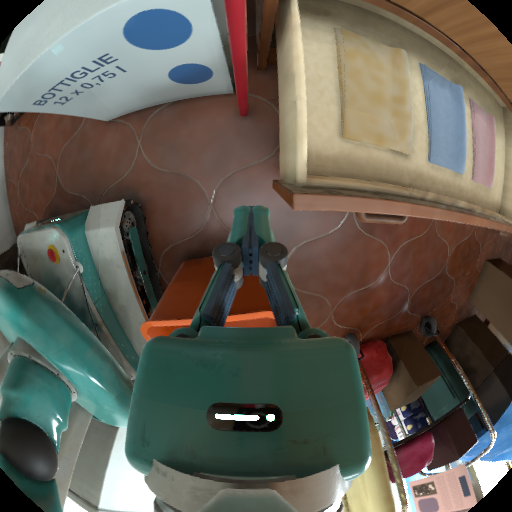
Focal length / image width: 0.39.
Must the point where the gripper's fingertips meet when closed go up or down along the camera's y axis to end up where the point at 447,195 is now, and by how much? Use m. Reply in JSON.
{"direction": "up", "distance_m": 0.151}

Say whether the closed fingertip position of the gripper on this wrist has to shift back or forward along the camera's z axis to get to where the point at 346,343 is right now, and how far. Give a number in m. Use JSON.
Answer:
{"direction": "back", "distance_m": 0.082}

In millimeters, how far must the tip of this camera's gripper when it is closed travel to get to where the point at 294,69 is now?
215

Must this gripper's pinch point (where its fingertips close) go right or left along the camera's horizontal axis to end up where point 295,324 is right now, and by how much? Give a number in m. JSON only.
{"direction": "right", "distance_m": 0.020}

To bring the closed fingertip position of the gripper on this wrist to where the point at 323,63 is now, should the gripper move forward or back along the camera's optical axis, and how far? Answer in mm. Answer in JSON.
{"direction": "forward", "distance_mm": 109}

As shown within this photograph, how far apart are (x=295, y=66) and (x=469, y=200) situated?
0.664 meters

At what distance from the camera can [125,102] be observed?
281 millimetres

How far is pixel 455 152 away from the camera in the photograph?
0.957 feet

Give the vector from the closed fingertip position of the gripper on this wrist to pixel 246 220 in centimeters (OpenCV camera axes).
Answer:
(-0.3, -0.5, -1.3)

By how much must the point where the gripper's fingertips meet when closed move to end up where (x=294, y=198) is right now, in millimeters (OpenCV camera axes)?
(42, -40, 57)

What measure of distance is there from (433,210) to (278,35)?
1.301 feet

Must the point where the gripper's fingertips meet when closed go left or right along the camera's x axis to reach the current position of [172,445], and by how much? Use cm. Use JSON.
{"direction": "left", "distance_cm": 1.8}

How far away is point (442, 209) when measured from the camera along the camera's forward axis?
194 millimetres

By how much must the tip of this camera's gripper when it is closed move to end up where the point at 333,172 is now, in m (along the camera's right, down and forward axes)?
(0.154, -0.145, 0.211)

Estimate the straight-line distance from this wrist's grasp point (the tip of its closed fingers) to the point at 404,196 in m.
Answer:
0.240

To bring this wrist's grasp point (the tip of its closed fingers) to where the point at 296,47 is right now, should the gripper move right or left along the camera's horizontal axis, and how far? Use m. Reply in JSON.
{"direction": "right", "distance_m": 0.051}

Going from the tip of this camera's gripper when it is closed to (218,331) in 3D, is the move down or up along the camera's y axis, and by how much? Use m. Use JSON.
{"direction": "down", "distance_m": 0.042}

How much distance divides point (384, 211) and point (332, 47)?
1.214ft

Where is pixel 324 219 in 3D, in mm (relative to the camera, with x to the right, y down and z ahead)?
(180, -96, 500)

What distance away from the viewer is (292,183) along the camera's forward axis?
0.823 ft
